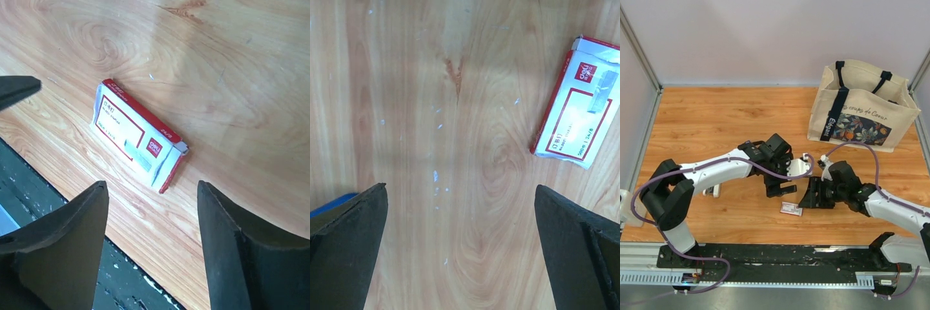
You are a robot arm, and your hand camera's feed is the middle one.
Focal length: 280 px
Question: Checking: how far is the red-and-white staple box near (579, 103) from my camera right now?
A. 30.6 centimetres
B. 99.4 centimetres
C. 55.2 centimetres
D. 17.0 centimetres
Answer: D.

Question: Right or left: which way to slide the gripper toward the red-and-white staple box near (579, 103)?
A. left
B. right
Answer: B.

